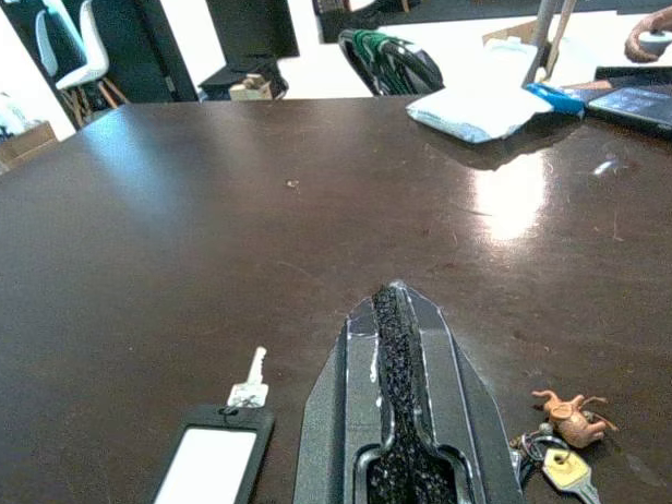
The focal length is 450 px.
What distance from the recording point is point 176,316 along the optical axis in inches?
14.87

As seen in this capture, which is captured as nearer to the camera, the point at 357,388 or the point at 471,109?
the point at 357,388

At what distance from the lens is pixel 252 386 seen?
0.30 metres

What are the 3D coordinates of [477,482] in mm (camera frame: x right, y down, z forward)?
(19, 32, 61)

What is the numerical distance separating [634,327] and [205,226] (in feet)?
1.30

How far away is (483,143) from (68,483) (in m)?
0.49

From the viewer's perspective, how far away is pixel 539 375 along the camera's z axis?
269 mm

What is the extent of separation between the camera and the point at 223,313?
369mm

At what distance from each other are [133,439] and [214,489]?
0.251 feet

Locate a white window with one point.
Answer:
[210, 465]

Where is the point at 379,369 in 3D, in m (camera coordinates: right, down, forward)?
(0.008, 0.021, 0.080)

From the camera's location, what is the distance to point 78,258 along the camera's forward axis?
1.600ft

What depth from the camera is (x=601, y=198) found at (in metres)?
0.39

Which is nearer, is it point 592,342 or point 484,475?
point 484,475

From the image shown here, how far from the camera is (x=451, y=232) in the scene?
39.4cm

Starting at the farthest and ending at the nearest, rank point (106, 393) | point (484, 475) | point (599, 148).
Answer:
point (599, 148)
point (106, 393)
point (484, 475)

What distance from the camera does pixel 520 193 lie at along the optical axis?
42.0cm

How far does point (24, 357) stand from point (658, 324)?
48.0 cm
